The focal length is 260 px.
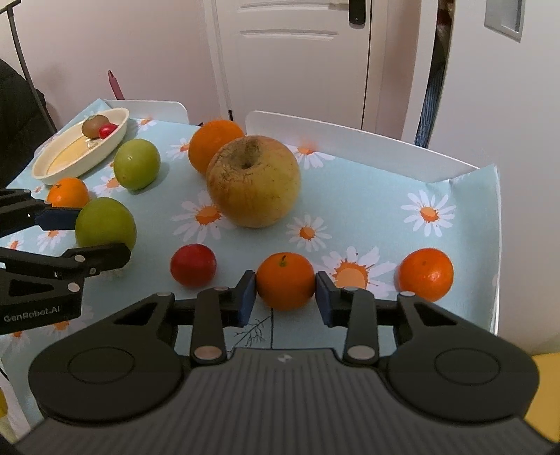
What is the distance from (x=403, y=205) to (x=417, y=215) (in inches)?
0.64

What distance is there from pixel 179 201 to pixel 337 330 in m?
0.18

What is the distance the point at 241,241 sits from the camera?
20.5 cm

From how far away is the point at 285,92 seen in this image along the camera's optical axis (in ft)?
3.90

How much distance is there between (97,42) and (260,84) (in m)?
0.83

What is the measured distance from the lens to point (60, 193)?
8.06 inches

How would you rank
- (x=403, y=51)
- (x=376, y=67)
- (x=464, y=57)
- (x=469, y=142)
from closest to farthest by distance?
(x=464, y=57) → (x=469, y=142) → (x=403, y=51) → (x=376, y=67)

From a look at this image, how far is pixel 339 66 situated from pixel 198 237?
1.05m

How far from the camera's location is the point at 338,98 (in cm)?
108.4

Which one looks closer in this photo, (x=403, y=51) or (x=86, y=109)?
(x=86, y=109)

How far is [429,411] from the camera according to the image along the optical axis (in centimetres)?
3.4

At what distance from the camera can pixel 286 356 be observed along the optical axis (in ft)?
0.18

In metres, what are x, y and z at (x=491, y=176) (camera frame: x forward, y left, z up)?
(0.166, -0.174, 0.032)

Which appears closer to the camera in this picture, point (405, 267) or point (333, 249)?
point (405, 267)

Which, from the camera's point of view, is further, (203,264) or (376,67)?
(376,67)

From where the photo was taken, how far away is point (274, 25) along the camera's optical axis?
95.2 centimetres

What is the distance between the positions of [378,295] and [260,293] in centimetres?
8.5

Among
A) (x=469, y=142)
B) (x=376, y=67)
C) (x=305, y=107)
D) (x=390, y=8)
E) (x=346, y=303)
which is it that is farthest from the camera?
(x=305, y=107)

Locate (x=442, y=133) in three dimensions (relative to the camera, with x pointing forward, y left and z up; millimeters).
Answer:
(261, -191, 98)

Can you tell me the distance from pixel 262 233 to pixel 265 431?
179 mm

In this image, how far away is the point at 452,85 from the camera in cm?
21.7

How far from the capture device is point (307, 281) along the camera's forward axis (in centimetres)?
13.1

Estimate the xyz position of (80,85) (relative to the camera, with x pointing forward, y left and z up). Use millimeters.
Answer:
(647, 742, 475)
